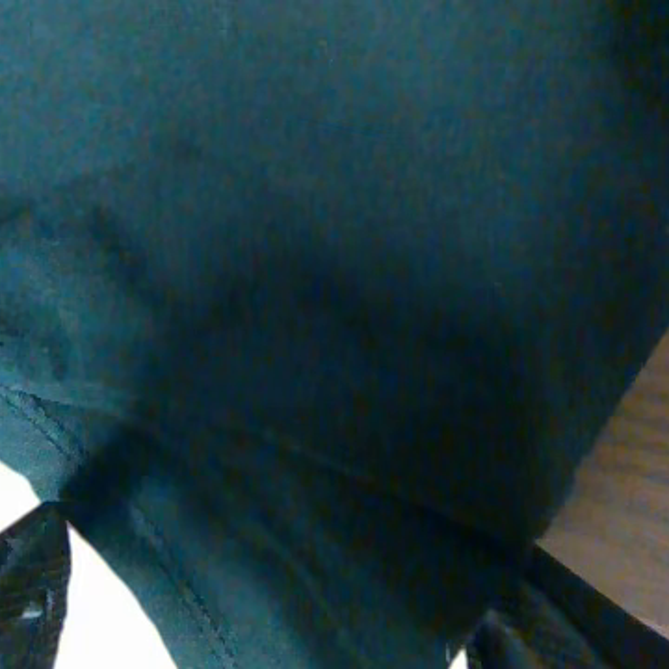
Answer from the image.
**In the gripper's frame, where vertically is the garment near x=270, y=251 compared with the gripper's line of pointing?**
up by 1.7 inches

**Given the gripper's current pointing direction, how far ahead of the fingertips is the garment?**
0.6 inches

